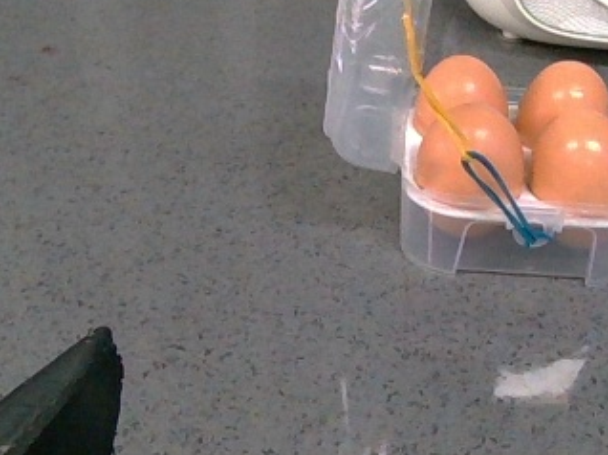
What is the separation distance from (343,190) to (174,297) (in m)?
0.102

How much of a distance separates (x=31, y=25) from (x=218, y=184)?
0.256 metres

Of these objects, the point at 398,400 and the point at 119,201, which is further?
the point at 119,201

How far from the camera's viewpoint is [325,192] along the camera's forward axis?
35.4 centimetres

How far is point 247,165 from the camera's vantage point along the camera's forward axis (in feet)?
1.227

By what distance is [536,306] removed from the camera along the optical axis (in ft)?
0.943

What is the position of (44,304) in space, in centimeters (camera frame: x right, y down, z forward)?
(-9.5, 2.8, 29.1)

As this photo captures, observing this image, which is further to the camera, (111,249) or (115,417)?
(111,249)

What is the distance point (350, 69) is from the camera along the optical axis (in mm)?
253

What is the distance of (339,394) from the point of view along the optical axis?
9.93 inches

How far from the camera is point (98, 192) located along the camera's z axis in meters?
0.355

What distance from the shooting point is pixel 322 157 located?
14.98 inches

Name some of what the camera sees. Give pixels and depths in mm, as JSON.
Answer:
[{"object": "clasp", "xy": [488, 176], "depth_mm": 274}]

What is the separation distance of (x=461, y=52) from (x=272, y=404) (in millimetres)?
323

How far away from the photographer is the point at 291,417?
245 millimetres

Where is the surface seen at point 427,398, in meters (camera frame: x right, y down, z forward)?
(0.041, 0.056, 0.250)

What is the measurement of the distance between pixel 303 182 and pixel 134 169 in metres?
0.081

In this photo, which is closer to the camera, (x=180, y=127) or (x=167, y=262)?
(x=167, y=262)
